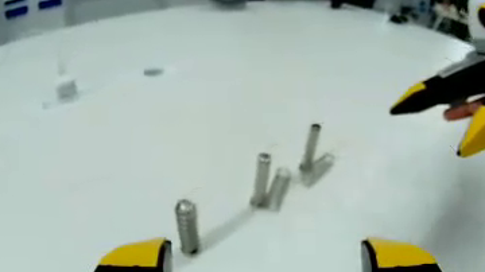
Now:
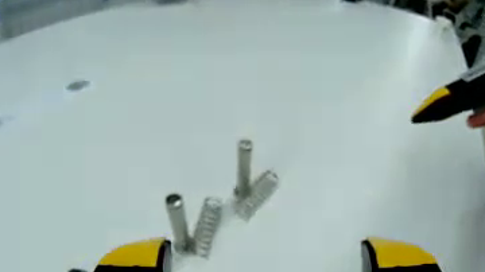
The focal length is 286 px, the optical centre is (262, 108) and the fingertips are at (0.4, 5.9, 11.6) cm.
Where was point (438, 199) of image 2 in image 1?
[459, 199]
